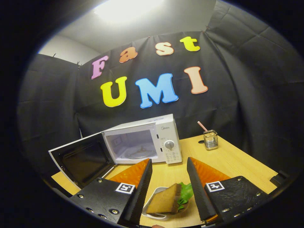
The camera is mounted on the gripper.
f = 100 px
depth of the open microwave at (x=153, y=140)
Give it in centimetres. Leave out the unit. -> 43.5
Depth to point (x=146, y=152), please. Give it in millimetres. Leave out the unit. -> 551
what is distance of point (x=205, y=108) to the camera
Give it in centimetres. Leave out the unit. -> 74.8
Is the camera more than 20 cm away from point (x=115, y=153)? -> yes
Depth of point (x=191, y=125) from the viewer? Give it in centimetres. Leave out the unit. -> 78.3
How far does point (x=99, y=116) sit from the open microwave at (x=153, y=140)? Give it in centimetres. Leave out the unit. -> 78.5
